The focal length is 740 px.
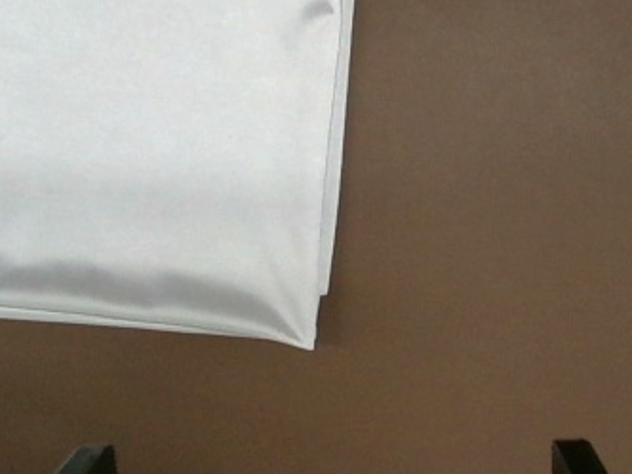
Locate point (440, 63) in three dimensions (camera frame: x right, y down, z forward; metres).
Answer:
(0.097, -0.134, 0.555)

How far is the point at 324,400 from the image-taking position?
60.4 cm

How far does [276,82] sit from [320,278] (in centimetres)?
15.5

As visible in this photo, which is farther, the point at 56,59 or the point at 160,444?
the point at 160,444

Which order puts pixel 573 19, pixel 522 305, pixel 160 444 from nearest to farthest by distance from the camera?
pixel 573 19 → pixel 522 305 → pixel 160 444

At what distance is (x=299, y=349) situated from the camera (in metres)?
0.599

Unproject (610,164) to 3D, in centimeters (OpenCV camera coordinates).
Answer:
(23.1, -5.7, 55.7)

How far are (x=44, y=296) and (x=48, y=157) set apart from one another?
108mm

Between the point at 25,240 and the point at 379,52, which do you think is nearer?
the point at 379,52

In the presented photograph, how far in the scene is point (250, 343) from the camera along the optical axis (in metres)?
0.601

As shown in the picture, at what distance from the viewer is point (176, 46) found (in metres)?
0.564

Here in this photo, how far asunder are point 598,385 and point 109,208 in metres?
0.412

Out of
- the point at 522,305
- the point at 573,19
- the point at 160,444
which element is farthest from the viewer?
the point at 160,444

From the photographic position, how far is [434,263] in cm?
58.0

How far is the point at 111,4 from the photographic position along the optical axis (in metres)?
0.563

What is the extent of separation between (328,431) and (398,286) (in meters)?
0.131

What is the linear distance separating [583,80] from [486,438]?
0.973ft

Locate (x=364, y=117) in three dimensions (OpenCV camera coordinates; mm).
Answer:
(38, -93, 566)

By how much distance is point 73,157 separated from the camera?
0.583 meters

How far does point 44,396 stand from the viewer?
0.621m

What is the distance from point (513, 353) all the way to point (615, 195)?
0.492 feet

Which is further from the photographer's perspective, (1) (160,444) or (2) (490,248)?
(1) (160,444)

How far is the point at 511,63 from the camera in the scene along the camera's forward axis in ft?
1.806
